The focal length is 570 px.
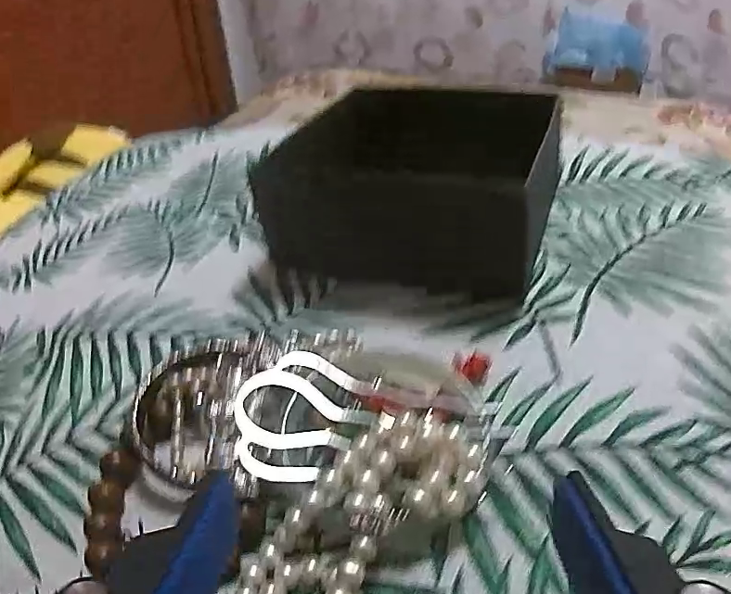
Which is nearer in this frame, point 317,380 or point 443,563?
point 443,563

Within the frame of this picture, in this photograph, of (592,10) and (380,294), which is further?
(592,10)

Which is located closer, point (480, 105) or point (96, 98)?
point (480, 105)

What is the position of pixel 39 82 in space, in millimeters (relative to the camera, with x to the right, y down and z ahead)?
(-616, -413, 899)

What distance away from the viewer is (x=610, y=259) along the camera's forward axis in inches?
10.11

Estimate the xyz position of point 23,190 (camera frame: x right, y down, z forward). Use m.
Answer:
(-0.464, -0.152, 0.668)

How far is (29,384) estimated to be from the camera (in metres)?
0.244

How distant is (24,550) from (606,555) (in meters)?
0.194

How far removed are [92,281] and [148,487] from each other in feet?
0.557

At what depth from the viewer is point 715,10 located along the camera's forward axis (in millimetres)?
1557

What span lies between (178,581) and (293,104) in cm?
137.8

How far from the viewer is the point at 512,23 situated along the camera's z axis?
1898 millimetres

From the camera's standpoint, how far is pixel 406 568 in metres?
0.152

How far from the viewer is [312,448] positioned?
0.174 m

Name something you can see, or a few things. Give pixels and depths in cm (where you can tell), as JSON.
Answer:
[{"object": "box", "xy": [416, 195], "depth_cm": 22.5}, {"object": "pearl strand", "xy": [323, 575]}]

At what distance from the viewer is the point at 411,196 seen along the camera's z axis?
22.6cm

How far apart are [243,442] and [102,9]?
3.886 feet

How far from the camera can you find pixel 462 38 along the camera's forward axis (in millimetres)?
1988
